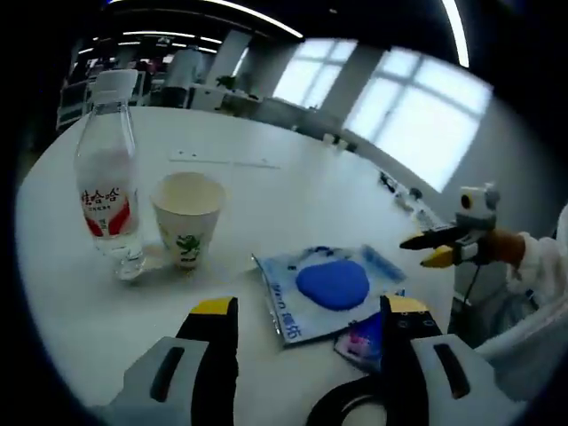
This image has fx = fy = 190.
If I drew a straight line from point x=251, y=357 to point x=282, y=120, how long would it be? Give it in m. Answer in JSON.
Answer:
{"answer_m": 2.297}
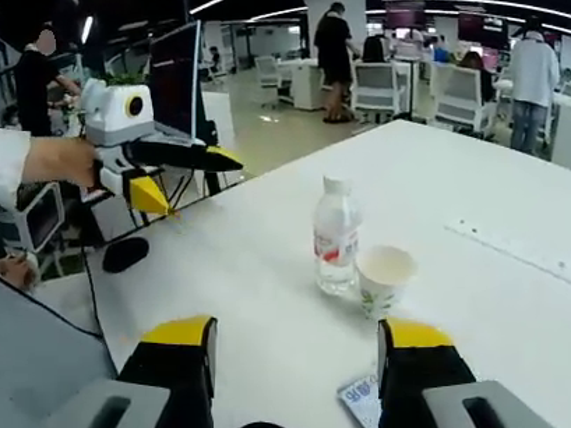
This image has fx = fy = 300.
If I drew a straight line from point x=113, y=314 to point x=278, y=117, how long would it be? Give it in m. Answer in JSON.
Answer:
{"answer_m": 4.022}
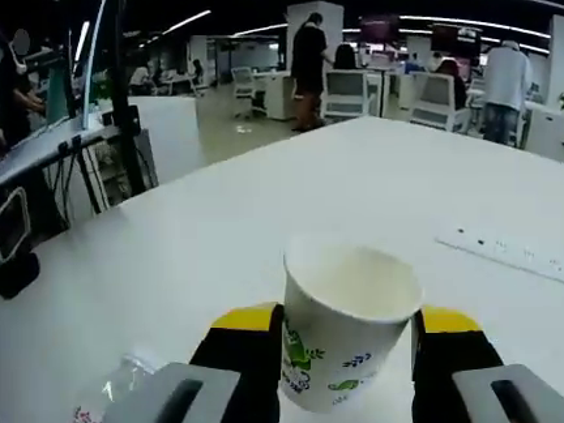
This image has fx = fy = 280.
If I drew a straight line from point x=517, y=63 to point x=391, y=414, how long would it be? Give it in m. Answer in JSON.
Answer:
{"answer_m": 2.599}
